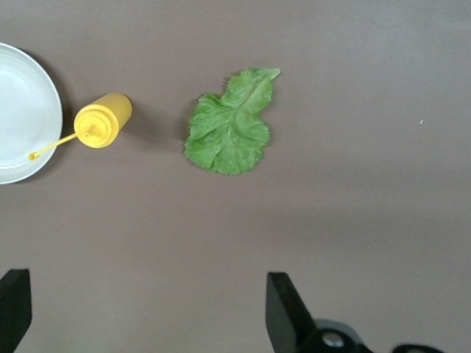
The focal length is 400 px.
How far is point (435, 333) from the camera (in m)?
0.636
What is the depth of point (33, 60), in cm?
53.4
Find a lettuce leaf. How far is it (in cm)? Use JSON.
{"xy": [228, 139], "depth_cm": 56.5}
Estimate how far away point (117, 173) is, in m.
0.591
